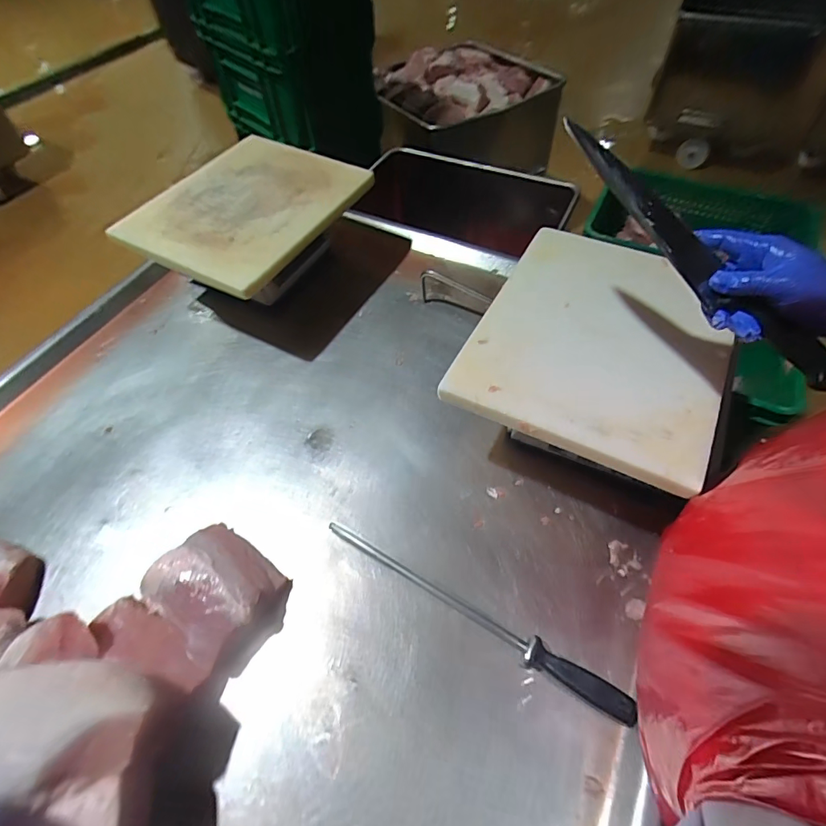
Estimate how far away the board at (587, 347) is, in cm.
57.2
